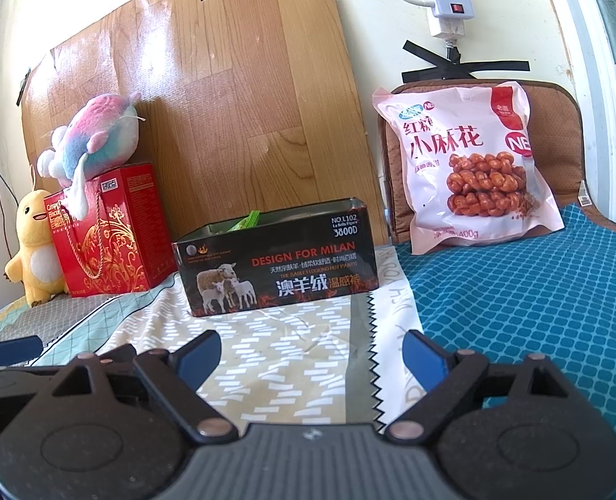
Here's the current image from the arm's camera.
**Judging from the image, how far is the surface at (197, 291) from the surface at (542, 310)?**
Approx. 32.4cm

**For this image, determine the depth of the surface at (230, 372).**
Approx. 22.7cm

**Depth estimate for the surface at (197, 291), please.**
Approx. 32.6cm

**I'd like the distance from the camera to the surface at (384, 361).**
Approx. 20.1cm

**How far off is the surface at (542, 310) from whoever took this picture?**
Approx. 20.2cm

